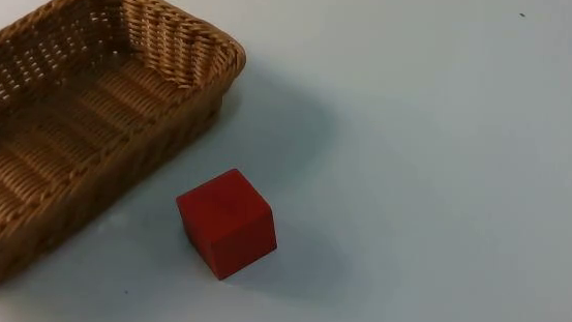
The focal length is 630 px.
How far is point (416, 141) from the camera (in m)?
0.537
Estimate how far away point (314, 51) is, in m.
0.616
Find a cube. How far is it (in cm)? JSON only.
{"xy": [227, 224], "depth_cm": 42.2}
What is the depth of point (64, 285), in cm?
44.8
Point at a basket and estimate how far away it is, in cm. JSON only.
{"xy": [227, 48], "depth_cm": 52.4}
